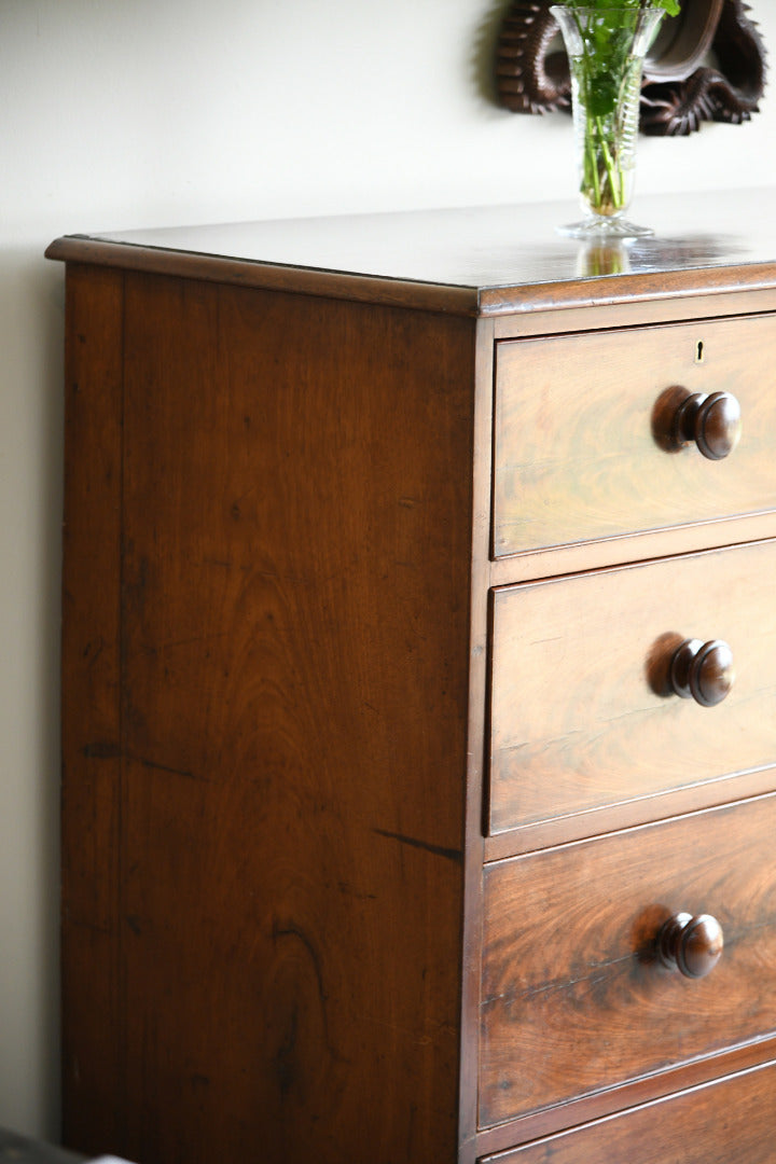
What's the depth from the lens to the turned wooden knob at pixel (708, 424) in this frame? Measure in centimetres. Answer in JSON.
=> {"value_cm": 193.6}
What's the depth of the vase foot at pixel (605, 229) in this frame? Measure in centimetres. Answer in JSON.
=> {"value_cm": 213.8}
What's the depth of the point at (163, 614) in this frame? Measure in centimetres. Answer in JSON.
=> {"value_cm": 205.8}
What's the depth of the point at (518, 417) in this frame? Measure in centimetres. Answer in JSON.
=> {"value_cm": 183.7}
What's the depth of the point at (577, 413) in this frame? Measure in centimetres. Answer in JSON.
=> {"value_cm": 187.7}
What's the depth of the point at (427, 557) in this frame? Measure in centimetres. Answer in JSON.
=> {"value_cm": 185.1}
